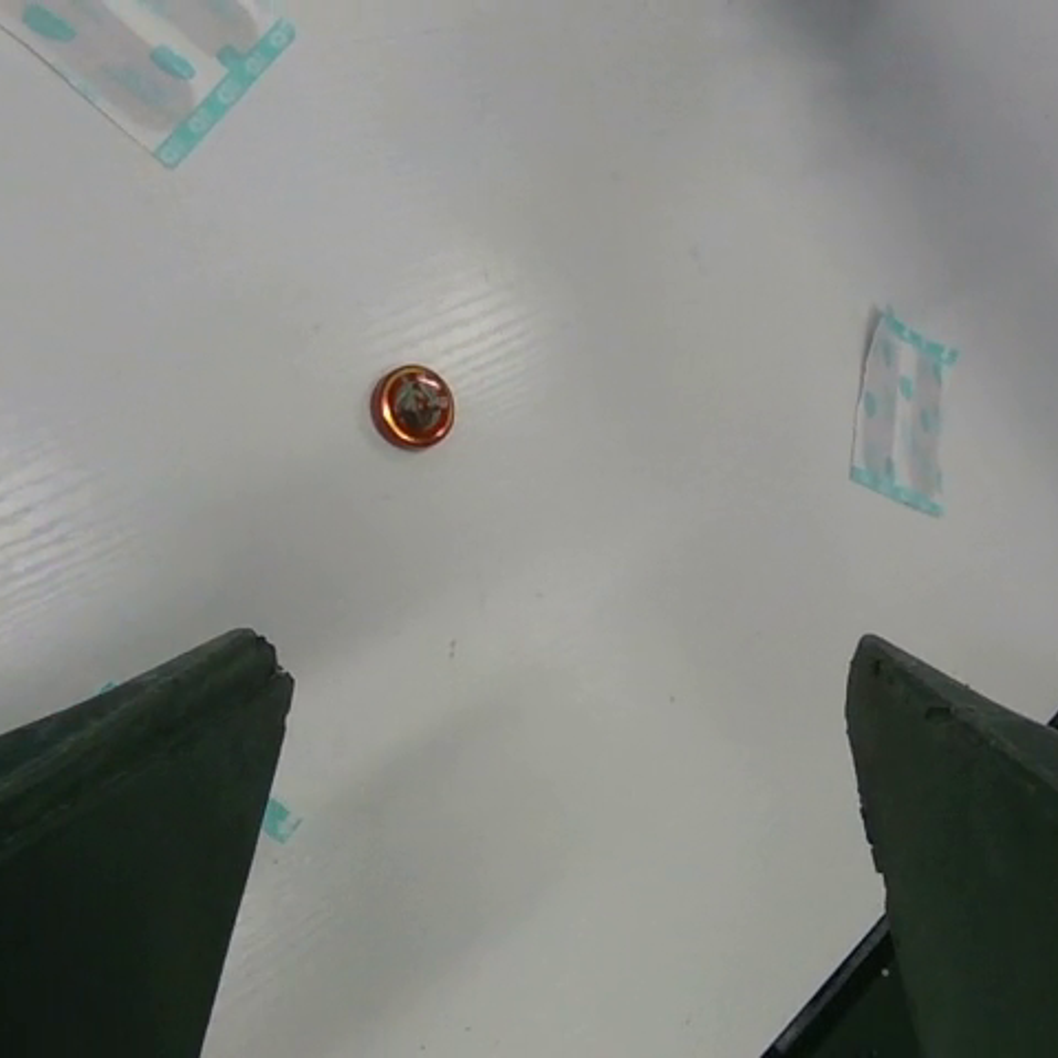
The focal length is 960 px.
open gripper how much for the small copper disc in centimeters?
2.5
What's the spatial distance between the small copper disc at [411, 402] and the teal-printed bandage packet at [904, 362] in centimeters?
26.5
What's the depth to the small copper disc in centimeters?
29.5
